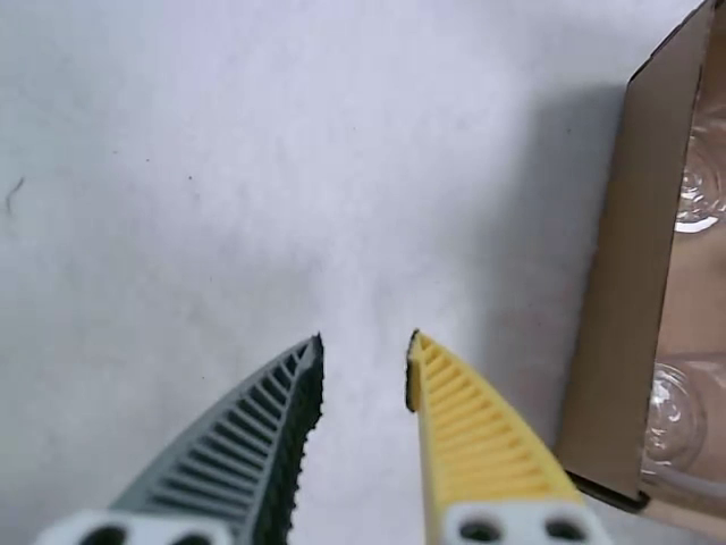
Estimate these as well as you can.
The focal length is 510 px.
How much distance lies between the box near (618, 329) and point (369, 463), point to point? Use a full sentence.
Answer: A straight line from the box near (618, 329) to point (369, 463) would be 3.4 inches long.
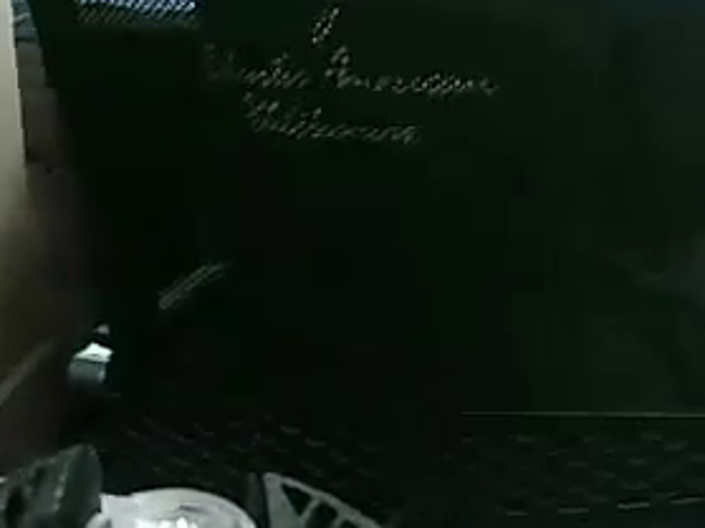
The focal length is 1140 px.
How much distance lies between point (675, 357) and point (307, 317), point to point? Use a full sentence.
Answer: A straight line from point (675, 357) to point (307, 317) would be 8.0 inches long.
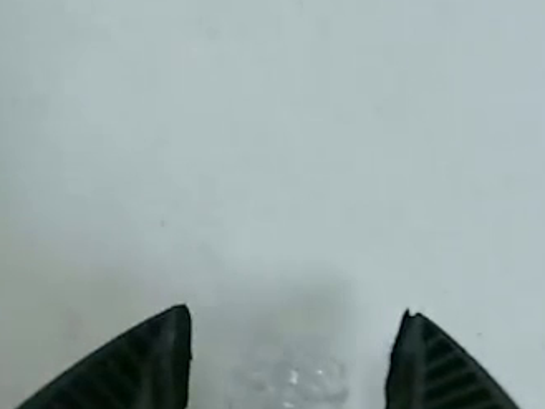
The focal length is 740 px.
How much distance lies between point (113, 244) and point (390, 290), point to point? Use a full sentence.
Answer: A straight line from point (113, 244) to point (390, 290) would be 2.4 inches long.
